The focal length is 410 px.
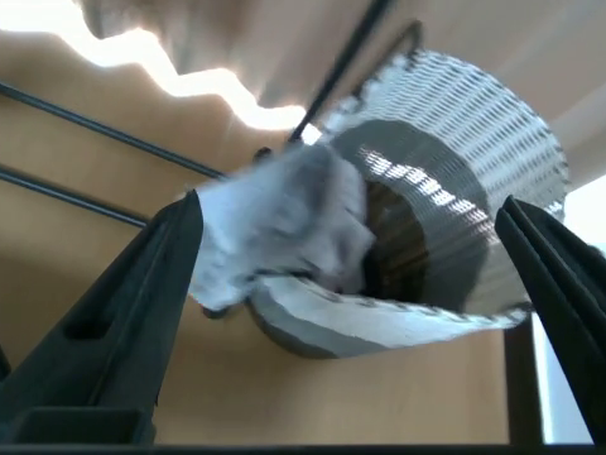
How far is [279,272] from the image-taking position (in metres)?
0.347

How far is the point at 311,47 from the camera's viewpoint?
2.452 ft

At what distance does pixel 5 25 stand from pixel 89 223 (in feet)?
1.297

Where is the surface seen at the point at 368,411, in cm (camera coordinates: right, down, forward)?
(12.9, 36.1, 79.2)

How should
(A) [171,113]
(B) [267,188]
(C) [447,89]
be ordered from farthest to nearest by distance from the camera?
(A) [171,113]
(C) [447,89]
(B) [267,188]

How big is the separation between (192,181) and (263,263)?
1.700 ft

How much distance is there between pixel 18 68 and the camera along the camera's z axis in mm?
726

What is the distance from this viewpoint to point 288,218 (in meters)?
0.342

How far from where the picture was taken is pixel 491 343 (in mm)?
984

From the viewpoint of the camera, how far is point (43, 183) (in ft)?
2.263

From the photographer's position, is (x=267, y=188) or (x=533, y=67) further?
(x=533, y=67)

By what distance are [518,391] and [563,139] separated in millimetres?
571

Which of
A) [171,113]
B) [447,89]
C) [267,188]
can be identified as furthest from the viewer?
[171,113]

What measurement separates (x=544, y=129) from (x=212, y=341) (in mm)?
659

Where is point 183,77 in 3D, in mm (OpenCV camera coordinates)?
(-245, -309, 854)

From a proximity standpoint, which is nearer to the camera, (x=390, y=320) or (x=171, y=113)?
(x=390, y=320)

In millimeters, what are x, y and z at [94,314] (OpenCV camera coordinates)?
(-64, 26, 127)

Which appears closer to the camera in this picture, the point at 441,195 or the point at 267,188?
the point at 267,188

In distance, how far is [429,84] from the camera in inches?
23.50

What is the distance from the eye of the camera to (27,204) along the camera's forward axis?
2.197 feet

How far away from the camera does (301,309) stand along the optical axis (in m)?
0.440

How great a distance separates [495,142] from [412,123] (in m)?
0.149

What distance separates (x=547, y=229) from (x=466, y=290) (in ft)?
1.623
